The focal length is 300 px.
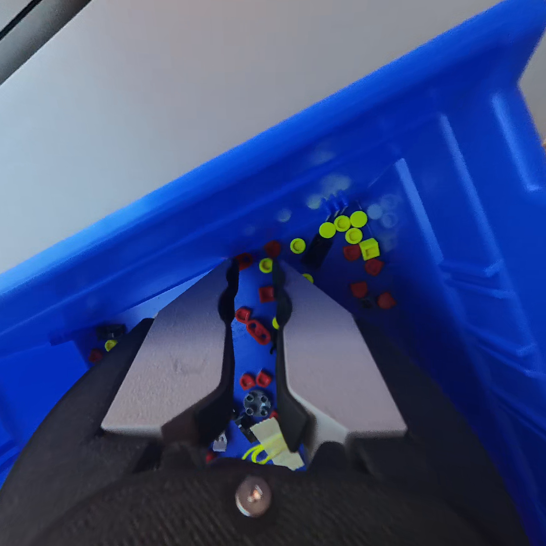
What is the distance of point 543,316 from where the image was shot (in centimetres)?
7.0

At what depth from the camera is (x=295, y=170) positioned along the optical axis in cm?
6.9

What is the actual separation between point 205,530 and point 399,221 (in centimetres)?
11.1

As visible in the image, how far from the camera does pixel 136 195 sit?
6.44 inches

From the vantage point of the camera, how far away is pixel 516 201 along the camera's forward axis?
6.5cm

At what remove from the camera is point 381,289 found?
0.154 metres

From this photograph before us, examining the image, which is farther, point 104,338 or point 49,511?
point 104,338

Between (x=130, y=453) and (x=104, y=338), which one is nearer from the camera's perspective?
(x=130, y=453)

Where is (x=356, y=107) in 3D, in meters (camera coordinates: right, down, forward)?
(0.014, -0.029, 0.055)

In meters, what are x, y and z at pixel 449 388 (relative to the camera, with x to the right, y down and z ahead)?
(0.081, 0.054, 0.138)

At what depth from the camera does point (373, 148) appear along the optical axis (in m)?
0.079

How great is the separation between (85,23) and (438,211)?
0.642 ft

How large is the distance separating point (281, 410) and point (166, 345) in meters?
0.036

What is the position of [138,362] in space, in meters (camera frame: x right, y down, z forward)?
(-0.036, 0.024, 0.076)

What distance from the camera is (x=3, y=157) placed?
168 millimetres

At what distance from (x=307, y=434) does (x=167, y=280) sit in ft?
0.299

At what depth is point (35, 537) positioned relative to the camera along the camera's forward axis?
0.043 m

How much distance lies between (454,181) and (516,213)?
0.018 meters

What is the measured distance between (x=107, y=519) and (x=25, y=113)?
0.688ft

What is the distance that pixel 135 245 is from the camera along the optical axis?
2.73 inches
